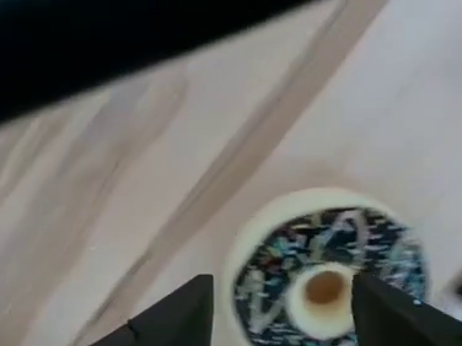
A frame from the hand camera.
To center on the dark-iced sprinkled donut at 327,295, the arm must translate right.
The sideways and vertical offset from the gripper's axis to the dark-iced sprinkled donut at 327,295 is 2 cm to the right and 2 cm down.
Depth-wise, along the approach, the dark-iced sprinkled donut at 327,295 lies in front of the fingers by 4 cm.
